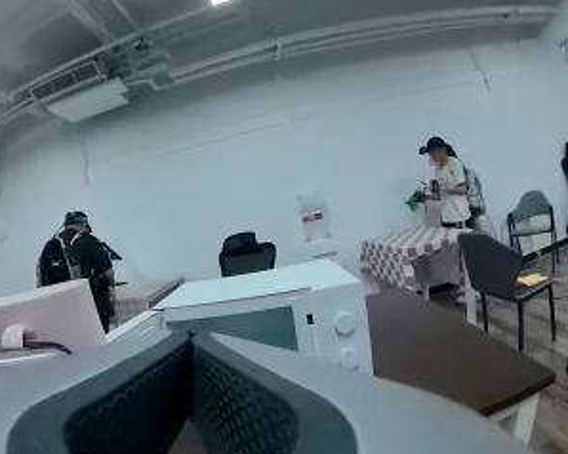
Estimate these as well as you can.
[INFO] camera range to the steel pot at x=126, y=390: not in frame
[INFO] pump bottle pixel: not visible
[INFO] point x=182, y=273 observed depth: 295 cm
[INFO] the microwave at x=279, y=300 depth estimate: 59 cm
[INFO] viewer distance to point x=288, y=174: 297 cm
